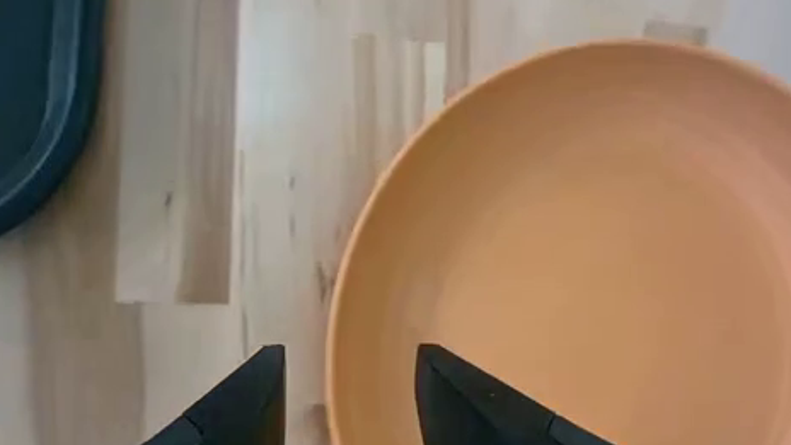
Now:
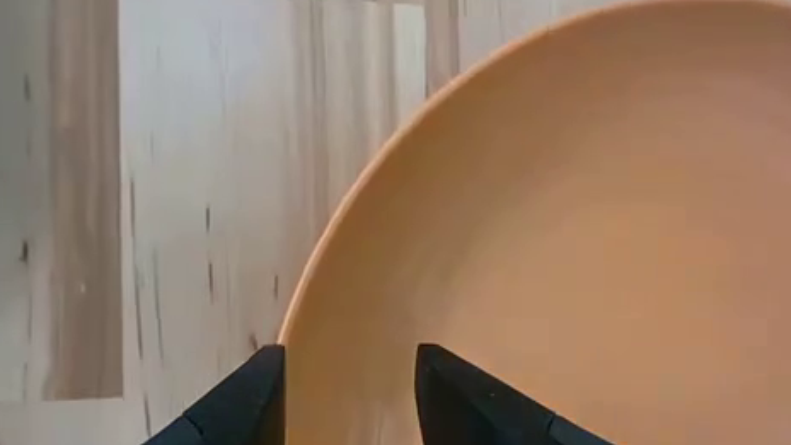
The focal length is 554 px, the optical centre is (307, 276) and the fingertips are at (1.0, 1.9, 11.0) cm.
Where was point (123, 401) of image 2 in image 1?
[228, 310]
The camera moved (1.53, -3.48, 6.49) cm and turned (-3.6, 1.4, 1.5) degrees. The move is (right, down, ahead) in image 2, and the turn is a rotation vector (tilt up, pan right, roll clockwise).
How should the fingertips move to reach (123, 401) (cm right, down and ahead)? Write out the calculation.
In image 1: (228, 310)
Lens distortion: small
With the camera's turn undone = (228, 310) rotated by (3.6, -1.4, -1.5) degrees = (215, 277)
Disparity in y = 277 - 401 = -124 px
Pixels from centre = 277 - 276 = 1 px
Depth = (focal length × move down - pixels from centre × move ahead) / disparity = (554 × (-3.48) - 1 × 6.49) / (-124) = (-1927.92 - 6.49) / (-124) = -1934.41 / (-124) = 15.6 cm
Right of the camera = (x - centre x) × depth / focal length = (123 - 307) × 15.6 / 554 = -5.2 cm
Down from the camera = (y - centre y) × depth / focal length = (401 - 276) × 15.6 / 554 = 3.5 cm
Offset = (right, down, depth) - fingertips = (-5.2, 3.5, 15.6) - (1.0, 1.9, 11.0) = (-6.2, 1.6, 4.6) cm
If I closed now, would that point be between the fingertips? no
